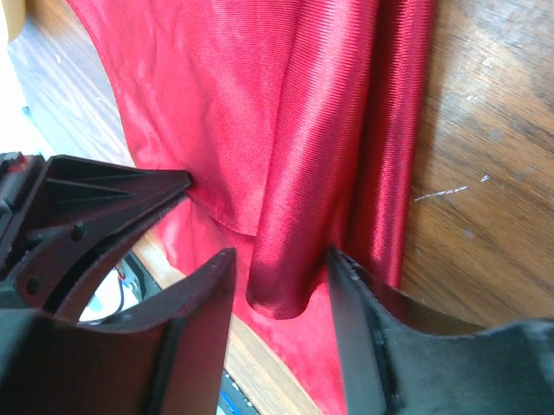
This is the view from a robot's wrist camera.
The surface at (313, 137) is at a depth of 107 mm.
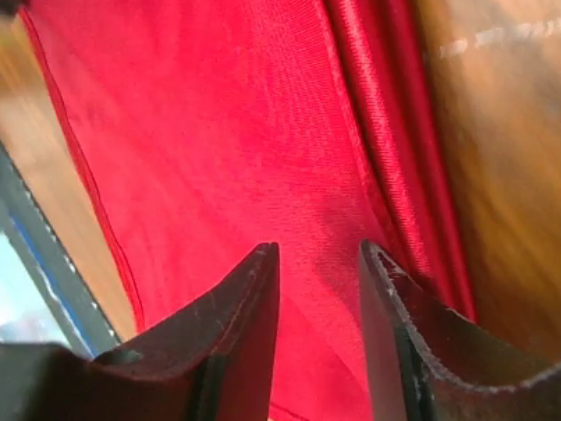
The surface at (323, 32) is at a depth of 127 mm.
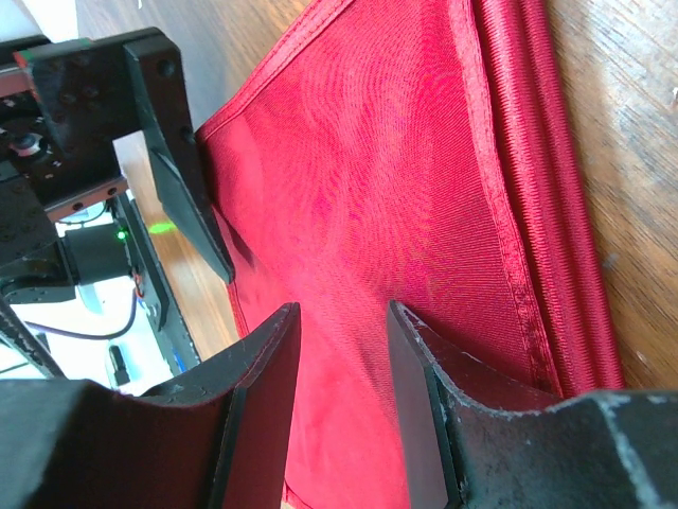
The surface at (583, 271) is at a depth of 93 mm.
